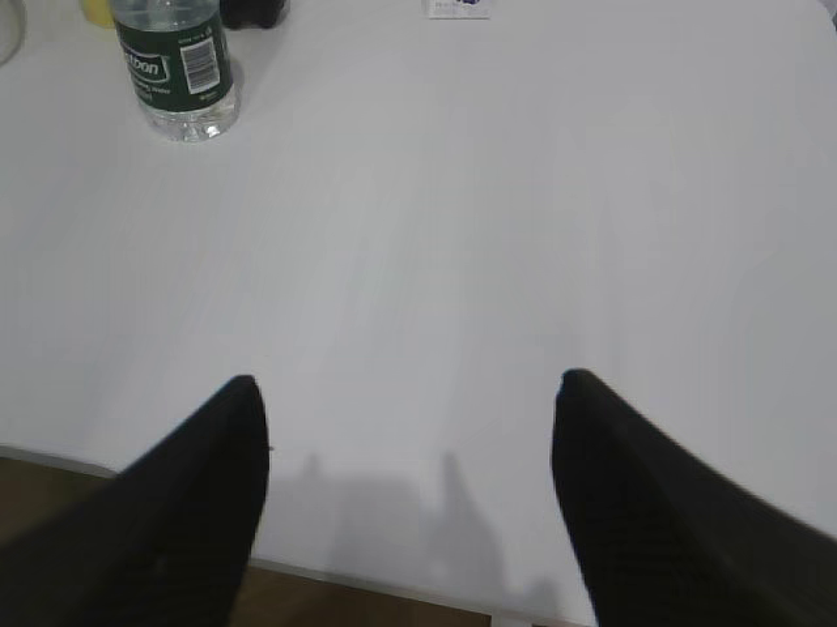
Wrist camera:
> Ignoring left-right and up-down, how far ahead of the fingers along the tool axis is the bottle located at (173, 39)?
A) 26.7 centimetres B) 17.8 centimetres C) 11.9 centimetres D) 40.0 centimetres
A
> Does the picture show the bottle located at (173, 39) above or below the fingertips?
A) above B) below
A
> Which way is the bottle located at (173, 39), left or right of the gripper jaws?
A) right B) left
B
